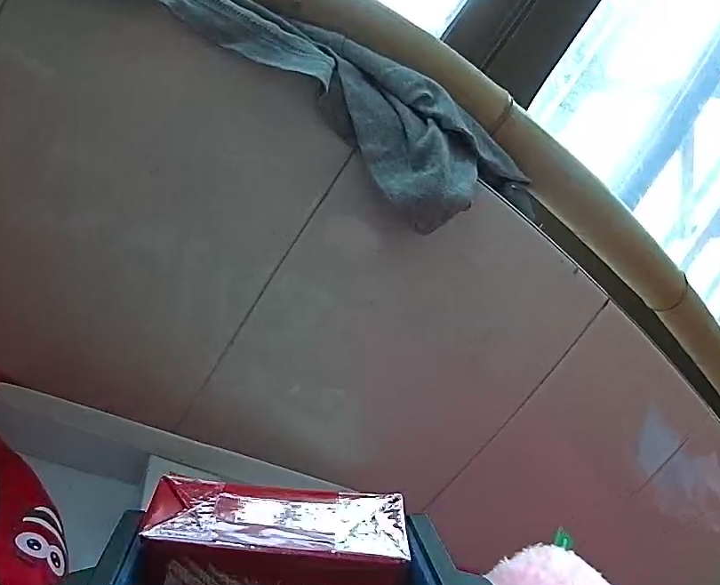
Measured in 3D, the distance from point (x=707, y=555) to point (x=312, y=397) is 59.5 cm.
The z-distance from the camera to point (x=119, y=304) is 28.1 cm.
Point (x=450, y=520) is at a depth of 40.3 cm.
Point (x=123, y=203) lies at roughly 26.0 cm from the camera.
